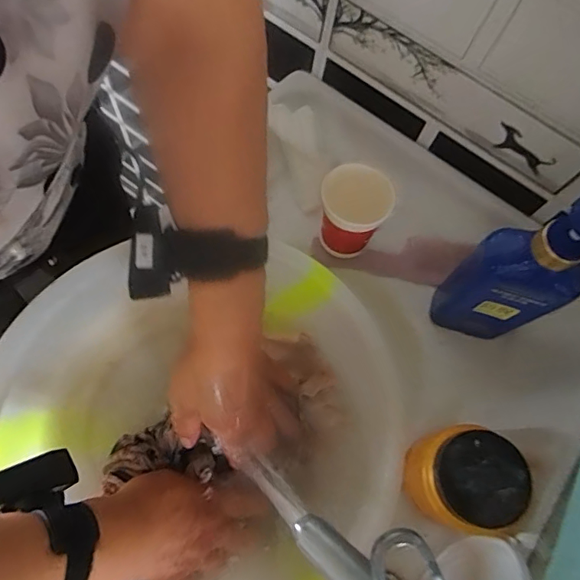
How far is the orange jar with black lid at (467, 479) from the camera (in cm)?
42.6
